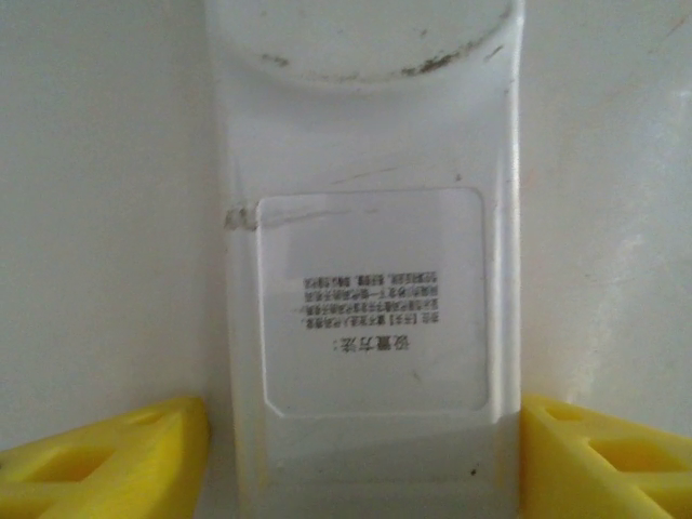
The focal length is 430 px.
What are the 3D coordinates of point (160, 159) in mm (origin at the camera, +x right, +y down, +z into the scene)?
(-40, -21, 91)

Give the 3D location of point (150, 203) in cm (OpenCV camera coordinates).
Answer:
(-4.2, -1.2, 9.1)

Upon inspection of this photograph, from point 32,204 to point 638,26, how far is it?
0.13m

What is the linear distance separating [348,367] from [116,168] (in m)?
0.07

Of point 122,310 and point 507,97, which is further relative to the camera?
point 122,310

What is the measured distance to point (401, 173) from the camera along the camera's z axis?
73 mm

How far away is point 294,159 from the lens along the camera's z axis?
0.241 feet

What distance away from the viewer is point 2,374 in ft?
0.31

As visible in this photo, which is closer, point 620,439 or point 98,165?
point 620,439

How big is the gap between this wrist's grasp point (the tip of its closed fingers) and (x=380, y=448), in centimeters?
1.8

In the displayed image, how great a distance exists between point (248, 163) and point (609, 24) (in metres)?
0.08

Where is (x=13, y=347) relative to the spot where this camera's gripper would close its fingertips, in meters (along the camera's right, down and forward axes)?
(-0.076, -0.015, 0.000)

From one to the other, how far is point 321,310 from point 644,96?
0.264 feet

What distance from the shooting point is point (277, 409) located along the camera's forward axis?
0.249ft

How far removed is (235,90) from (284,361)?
0.05 metres

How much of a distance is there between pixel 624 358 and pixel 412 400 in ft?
0.17

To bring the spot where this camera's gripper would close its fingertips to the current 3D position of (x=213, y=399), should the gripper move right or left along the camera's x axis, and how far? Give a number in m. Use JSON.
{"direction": "left", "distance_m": 0.031}

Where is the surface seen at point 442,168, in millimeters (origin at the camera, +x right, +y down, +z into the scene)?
(17, -16, 73)

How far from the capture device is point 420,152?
73 mm

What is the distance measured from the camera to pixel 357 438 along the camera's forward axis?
0.08 meters

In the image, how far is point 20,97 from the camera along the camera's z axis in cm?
9.0

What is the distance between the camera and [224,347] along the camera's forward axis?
3.66 inches

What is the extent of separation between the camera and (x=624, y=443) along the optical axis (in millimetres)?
71
